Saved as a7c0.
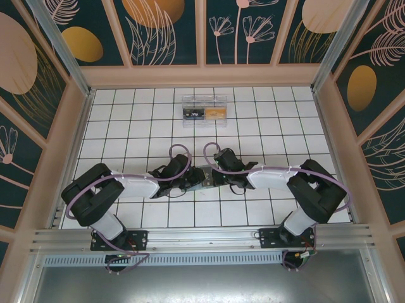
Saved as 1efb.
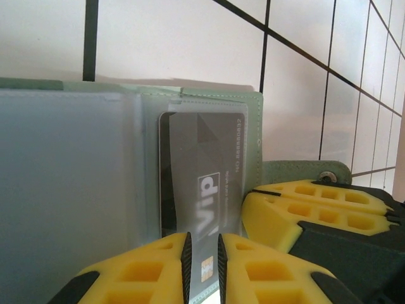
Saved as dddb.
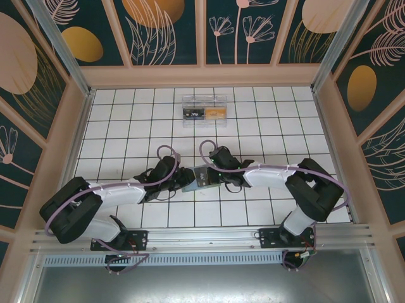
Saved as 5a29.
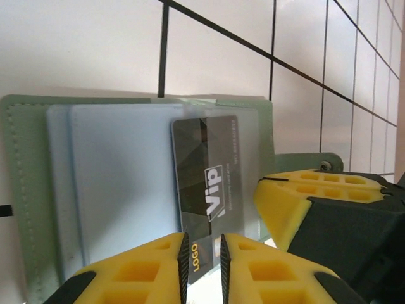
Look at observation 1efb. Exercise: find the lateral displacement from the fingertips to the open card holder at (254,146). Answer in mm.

right 28 mm

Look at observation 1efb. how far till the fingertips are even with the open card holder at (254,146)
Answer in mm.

around 59 mm

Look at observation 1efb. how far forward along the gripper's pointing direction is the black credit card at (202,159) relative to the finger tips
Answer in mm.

around 30 mm

